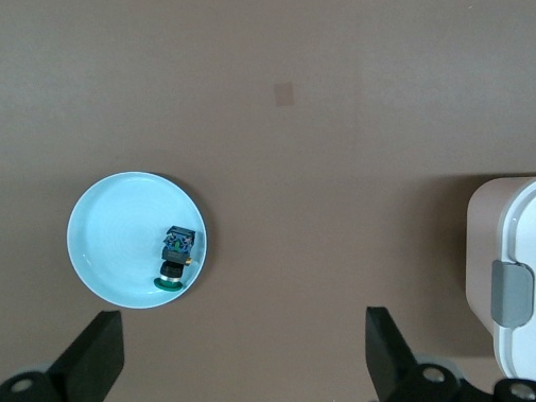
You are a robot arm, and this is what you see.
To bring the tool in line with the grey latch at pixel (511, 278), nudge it right.
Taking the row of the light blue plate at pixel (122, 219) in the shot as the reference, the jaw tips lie below it.
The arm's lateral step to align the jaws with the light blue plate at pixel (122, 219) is 193 mm to the left.
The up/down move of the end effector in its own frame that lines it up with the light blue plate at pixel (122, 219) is 50 mm down.
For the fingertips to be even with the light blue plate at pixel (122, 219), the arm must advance 385 mm.
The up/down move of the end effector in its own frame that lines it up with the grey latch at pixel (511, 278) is 73 mm down.
